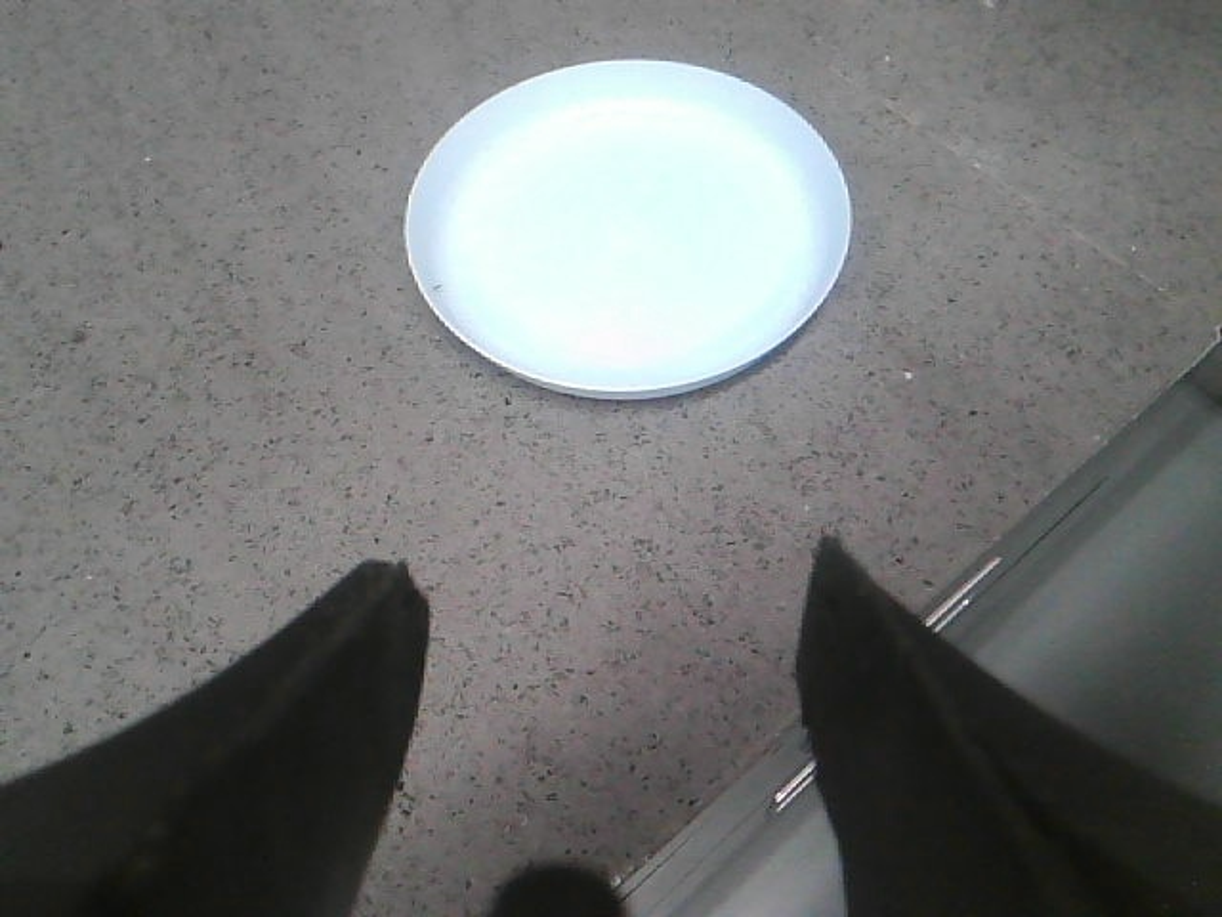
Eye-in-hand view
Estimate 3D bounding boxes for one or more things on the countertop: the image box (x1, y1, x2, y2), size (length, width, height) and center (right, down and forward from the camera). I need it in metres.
white round plate: [405, 61, 850, 399], [0.175, 0.174, 0.018], [0.006, -0.102, 0.397] m

